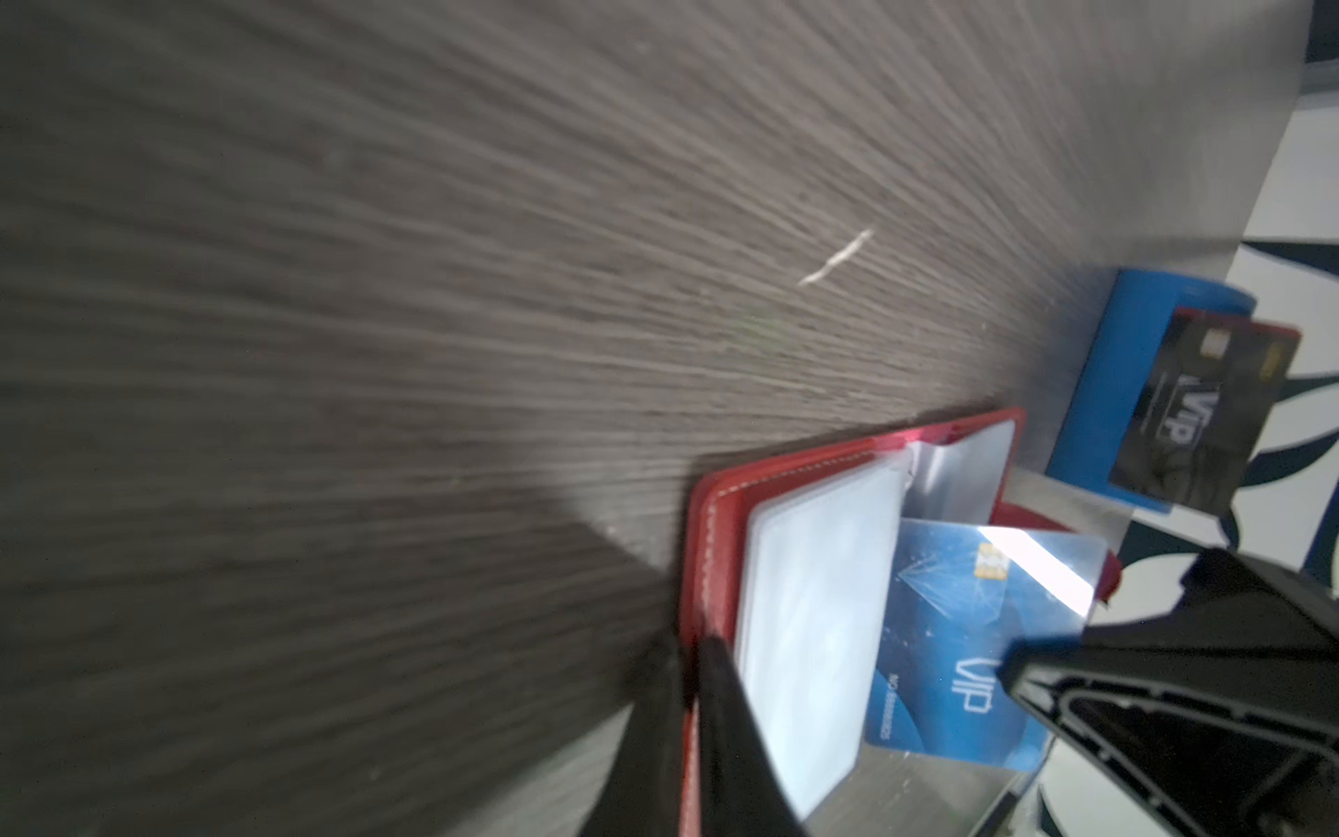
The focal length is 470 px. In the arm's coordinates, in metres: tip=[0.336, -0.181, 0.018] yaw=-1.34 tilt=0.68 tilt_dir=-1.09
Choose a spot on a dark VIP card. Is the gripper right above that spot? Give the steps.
Dark VIP card: at (1190, 413)
Going straight down, the gripper lands at: (675, 672)
Gap right in the image ~ 0.268 m
Gap up in the image ~ 0.006 m
Image right, in the arm's axes = (cos(yaw), sin(yaw)) = (cos(-1.34), sin(-1.34)) = (0.229, -0.973)
Image up, in the arm's axes = (-sin(yaw), cos(yaw)) = (0.973, 0.229)
Move = gap right * image right + gap up * image up = 0.268 * (0.229, -0.973) + 0.006 * (0.973, 0.229) = (0.067, -0.259) m
Target = tip + move = (0.336, -0.181) + (0.067, -0.259) = (0.403, -0.440) m
Length of the move = sqrt(0.067**2 + (-0.259)**2) = 0.268 m
Lined up (within 0.02 m)? 0.268 >= 0.02, so no
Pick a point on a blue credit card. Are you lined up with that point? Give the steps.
Blue credit card: at (957, 639)
Going straight down, the gripper lands at: (675, 672)
Gap right in the image ~ 0.081 m
Gap up in the image ~ -0.022 m, after correcting for the viewing angle (in raw pixels, the point is above the landing spot)
Image right, in the arm's axes = (cos(yaw), sin(yaw)) = (cos(-1.34), sin(-1.34)) = (0.229, -0.973)
Image up, in the arm's axes = (-sin(yaw), cos(yaw)) = (0.973, 0.229)
Move = gap right * image right + gap up * image up = 0.081 * (0.229, -0.973) + (-0.022) * (0.973, 0.229) = (-0.003, -0.084) m
Target = tip + move = (0.336, -0.181) + (-0.003, -0.084) = (0.333, -0.265) m
Length of the move = sqrt((-0.003)**2 + (-0.084)**2) = 0.084 m
Lined up (within 0.02 m)? 0.084 >= 0.02, so no
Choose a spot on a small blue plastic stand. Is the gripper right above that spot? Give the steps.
Small blue plastic stand: at (1116, 376)
Going straight down, the gripper lands at: (675, 672)
Gap right in the image ~ 0.253 m
Gap up in the image ~ 0.020 m
Image right, in the arm's axes = (cos(yaw), sin(yaw)) = (cos(-1.34), sin(-1.34)) = (0.229, -0.973)
Image up, in the arm's axes = (-sin(yaw), cos(yaw)) = (0.973, 0.229)
Move = gap right * image right + gap up * image up = 0.253 * (0.229, -0.973) + 0.020 * (0.973, 0.229) = (0.077, -0.242) m
Target = tip + move = (0.336, -0.181) + (0.077, -0.242) = (0.413, -0.423) m
Length of the move = sqrt(0.077**2 + (-0.242)**2) = 0.254 m
Lined up (within 0.02 m)? 0.254 >= 0.02, so no
